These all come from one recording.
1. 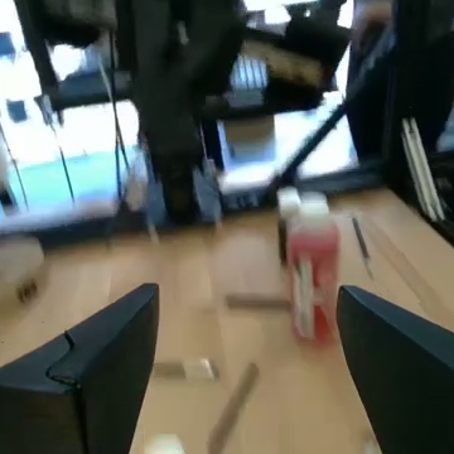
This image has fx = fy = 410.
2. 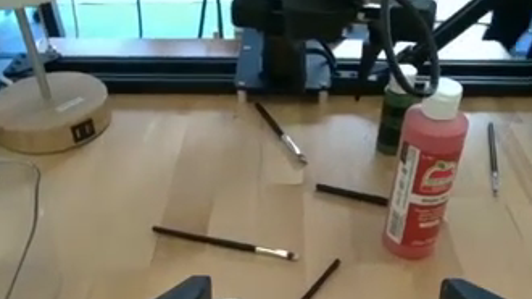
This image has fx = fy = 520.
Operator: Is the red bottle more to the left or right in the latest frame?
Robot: right
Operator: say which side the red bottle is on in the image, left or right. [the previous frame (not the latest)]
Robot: right
